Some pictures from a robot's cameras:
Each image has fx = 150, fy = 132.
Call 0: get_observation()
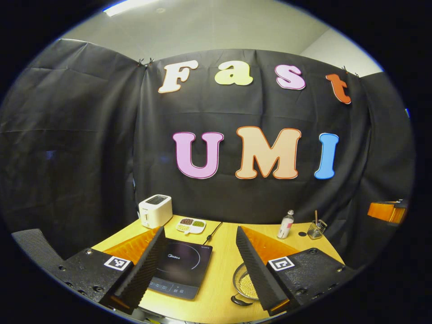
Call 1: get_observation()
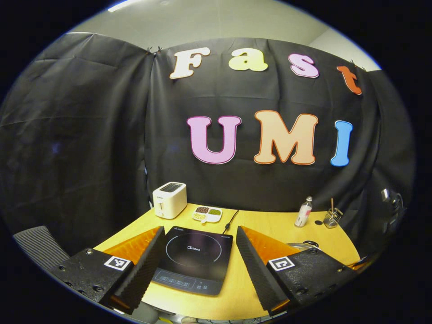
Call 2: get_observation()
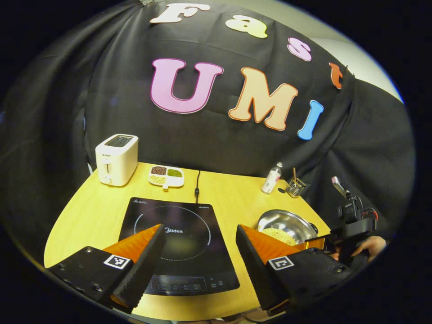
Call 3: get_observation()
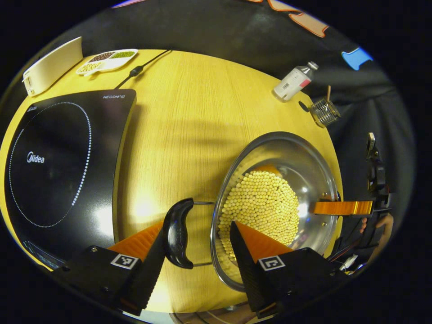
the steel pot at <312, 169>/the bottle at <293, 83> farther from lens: bottle
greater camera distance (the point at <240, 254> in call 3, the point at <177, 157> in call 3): point at <177, 157> in call 3
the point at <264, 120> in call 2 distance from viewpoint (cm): 66.2
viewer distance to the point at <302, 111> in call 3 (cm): 39.2
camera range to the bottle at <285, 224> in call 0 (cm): 58.7
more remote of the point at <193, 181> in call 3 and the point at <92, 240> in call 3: point at <193, 181> in call 3
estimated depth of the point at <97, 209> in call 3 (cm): 9.7
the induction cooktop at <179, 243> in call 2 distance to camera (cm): 28.6
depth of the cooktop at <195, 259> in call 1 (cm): 36.6
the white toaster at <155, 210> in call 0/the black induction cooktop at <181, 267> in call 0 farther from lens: white toaster
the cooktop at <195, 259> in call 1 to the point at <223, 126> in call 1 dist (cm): 69.2
